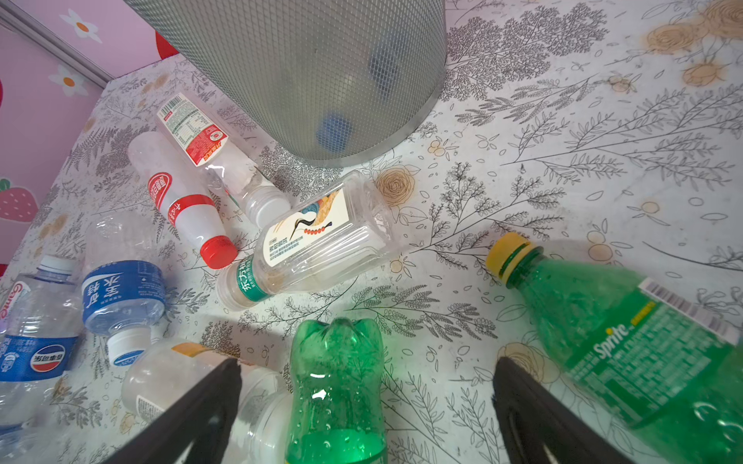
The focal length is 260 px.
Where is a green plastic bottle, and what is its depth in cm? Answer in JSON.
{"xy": [646, 350], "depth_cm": 10.8}
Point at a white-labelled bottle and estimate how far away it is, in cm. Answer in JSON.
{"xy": [179, 194], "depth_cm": 27.9}
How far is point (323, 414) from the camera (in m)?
0.15
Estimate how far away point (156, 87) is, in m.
0.52
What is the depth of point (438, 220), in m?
0.22
